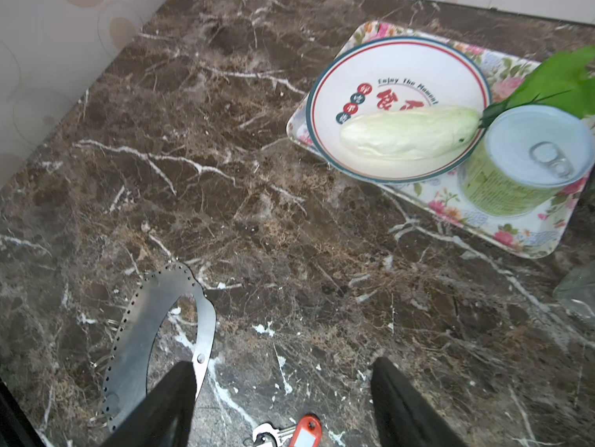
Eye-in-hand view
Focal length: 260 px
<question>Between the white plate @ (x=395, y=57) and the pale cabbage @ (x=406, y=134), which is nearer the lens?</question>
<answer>The pale cabbage is in front.</answer>
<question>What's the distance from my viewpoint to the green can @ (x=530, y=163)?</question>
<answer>About 22.7 cm from the camera.</answer>
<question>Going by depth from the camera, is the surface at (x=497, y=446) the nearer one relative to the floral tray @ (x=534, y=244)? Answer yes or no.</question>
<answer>Yes.</answer>
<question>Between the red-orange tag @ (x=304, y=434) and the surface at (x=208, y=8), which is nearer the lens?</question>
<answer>The red-orange tag @ (x=304, y=434), I think.</answer>
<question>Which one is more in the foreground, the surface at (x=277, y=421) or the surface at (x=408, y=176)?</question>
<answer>Should be the surface at (x=277, y=421).</answer>
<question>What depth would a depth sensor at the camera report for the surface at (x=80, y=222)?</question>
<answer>36.0 cm or so.</answer>
